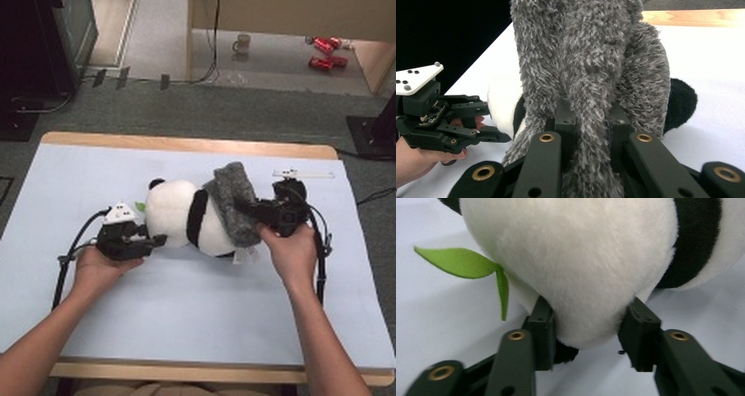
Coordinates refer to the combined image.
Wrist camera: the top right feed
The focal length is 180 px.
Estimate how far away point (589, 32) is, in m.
0.084
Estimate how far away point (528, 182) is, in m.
0.051
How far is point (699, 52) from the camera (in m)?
0.250
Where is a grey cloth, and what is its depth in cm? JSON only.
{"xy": [589, 62], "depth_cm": 8.3}
